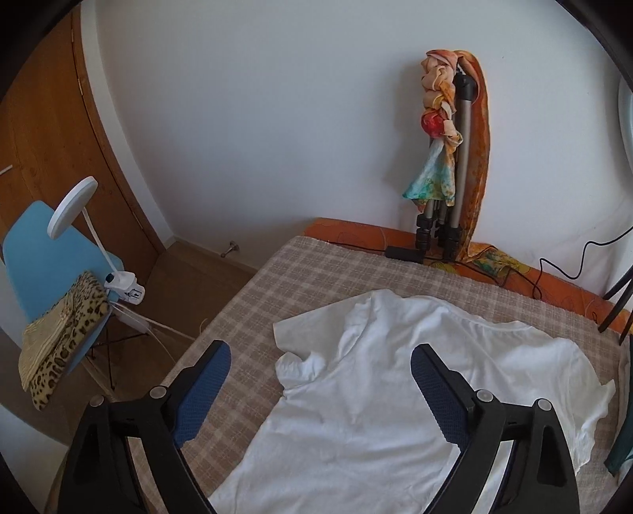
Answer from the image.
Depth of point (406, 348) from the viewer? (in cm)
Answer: ~27.5 cm
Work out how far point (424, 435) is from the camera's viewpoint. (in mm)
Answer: ~199 mm
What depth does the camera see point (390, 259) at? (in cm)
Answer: ~41.0 cm
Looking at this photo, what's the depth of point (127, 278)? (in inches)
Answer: ~16.6 in
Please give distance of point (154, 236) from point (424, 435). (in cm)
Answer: ~158.4 cm
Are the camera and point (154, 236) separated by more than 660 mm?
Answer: Yes
